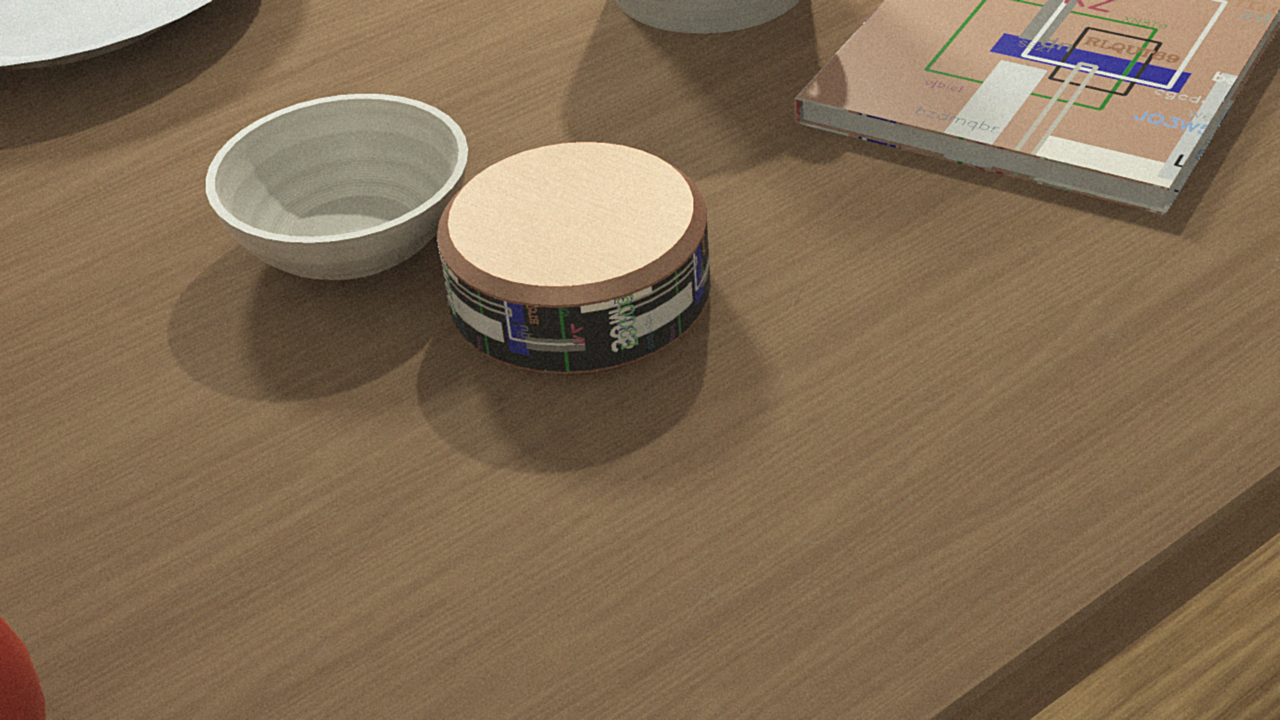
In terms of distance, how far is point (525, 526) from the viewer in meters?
0.530

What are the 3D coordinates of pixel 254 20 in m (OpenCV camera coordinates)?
(-0.158, -0.139, 0.765)

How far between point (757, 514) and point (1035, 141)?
192mm

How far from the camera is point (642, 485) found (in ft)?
1.769

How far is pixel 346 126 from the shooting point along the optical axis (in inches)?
25.79

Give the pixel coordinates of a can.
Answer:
(575,258)

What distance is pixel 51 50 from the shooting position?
2.460ft

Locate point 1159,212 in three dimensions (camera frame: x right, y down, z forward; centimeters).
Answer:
(17.2, -4.9, 62.1)

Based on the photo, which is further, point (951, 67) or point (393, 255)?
point (951, 67)

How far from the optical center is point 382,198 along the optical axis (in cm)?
65.3

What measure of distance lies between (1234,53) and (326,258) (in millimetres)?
333

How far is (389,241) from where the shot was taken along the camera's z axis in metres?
0.595

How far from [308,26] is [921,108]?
0.258m

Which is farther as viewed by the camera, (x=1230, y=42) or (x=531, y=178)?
(x=1230, y=42)

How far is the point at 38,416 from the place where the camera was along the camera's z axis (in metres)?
0.582

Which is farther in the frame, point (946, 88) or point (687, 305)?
point (946, 88)

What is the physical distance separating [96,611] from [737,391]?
0.643ft

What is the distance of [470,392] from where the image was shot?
0.576 m
